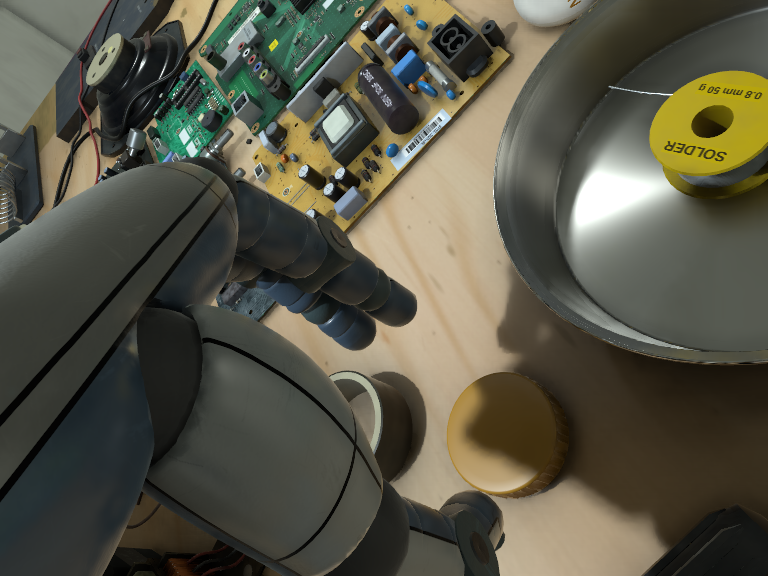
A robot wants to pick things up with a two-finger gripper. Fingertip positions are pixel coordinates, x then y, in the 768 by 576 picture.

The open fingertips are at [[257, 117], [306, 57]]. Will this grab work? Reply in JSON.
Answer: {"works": false, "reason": "blocked"}

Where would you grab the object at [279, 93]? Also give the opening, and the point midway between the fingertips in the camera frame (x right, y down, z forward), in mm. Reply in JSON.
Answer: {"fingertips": [[254, 90], [283, 54]], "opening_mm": 33, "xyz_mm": [-83, -155, 433]}

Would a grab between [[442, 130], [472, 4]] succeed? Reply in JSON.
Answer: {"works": true}

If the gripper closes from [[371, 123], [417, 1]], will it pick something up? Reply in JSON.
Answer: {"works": false, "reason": "blocked"}

